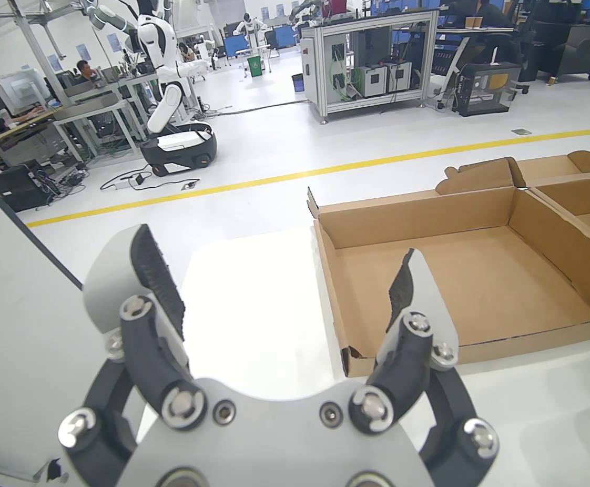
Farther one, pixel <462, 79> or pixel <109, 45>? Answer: Pixel <109, 45>.
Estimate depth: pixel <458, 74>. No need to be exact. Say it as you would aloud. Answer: Two hundred forty-eight centimetres.
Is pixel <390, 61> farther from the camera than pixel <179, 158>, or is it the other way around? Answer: Pixel <390, 61>.
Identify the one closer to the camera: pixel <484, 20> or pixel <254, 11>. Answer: Pixel <484, 20>.
